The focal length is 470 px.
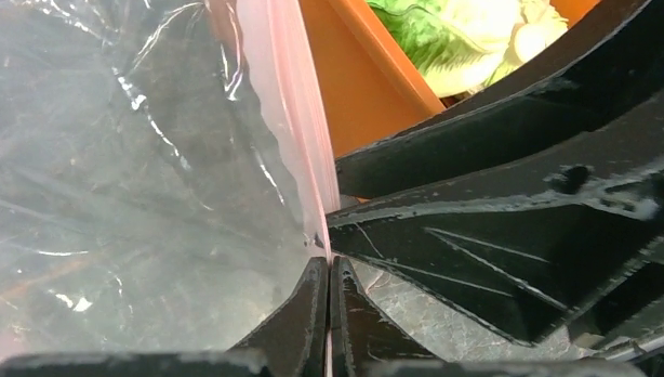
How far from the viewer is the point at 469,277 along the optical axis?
149 mm

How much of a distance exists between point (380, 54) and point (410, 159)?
2.92 inches

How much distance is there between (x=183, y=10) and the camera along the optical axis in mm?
350

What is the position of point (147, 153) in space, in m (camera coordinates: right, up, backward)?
(-0.126, 0.024, -0.320)

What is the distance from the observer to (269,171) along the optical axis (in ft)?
1.163

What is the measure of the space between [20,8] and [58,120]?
76mm

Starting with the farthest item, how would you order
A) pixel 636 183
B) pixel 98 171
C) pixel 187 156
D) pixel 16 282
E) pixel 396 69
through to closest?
pixel 187 156 → pixel 98 171 → pixel 16 282 → pixel 396 69 → pixel 636 183

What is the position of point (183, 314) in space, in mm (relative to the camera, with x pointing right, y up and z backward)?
(-100, -84, -310)

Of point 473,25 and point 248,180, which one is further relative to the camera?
point 248,180

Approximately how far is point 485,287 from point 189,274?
0.732 ft

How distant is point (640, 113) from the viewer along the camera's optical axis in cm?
10.4

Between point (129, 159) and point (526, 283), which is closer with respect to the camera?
point (526, 283)

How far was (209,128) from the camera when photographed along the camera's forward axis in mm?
342

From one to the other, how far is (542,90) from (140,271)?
264 millimetres

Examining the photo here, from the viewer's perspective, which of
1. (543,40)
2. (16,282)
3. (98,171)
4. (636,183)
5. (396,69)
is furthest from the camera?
(543,40)

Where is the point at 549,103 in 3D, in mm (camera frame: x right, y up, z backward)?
(64, 25, -138)

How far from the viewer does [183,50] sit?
13.55 inches

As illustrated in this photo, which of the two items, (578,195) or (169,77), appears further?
(169,77)

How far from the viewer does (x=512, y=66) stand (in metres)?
0.356

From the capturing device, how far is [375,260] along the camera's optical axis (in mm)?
152

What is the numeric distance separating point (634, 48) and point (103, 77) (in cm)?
30.5

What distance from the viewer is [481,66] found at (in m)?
0.314

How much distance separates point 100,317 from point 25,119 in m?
0.132
